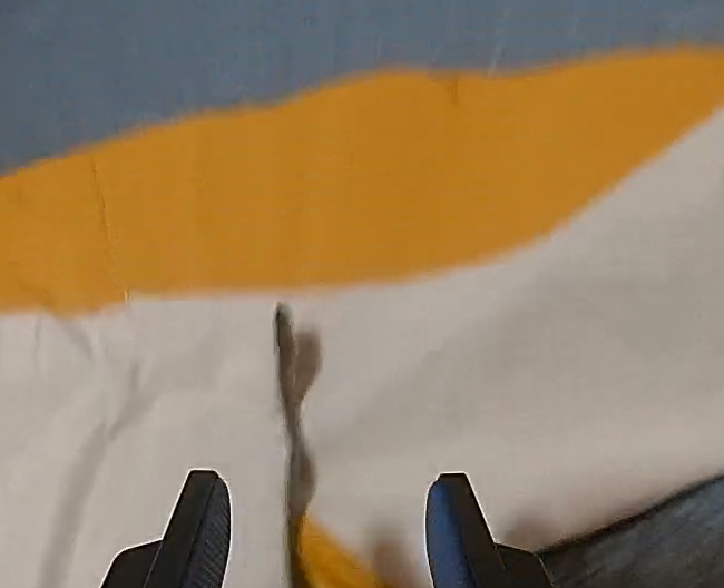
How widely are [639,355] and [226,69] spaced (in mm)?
279

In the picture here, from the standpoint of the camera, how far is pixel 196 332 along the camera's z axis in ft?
0.814

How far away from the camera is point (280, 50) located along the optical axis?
36.0 cm

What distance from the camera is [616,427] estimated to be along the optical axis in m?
0.170

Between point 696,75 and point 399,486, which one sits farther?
point 696,75

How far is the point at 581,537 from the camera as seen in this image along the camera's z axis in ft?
0.594

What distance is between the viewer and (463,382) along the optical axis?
18.8cm

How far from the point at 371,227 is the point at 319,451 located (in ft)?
0.296

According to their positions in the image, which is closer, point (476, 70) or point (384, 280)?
point (384, 280)

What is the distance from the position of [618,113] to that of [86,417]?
9.42 inches

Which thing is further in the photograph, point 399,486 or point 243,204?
point 243,204

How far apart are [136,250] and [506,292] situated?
165 millimetres

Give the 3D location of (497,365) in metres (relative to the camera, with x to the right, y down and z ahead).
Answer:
(0.037, 0.020, 0.186)

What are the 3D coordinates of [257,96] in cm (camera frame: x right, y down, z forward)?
(-5.3, -10.2, 34.1)

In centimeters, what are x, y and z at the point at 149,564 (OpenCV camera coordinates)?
(-3.0, 3.9, 9.1)

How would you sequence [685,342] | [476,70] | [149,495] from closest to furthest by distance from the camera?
[685,342], [149,495], [476,70]

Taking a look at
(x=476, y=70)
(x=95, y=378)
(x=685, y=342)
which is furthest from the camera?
(x=476, y=70)

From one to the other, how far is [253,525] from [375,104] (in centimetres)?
18.3

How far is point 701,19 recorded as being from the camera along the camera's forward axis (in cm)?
29.2

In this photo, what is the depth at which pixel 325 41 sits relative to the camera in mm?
353

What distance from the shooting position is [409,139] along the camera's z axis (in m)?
0.274

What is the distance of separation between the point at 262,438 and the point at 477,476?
0.240ft

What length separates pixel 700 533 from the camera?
0.173 meters
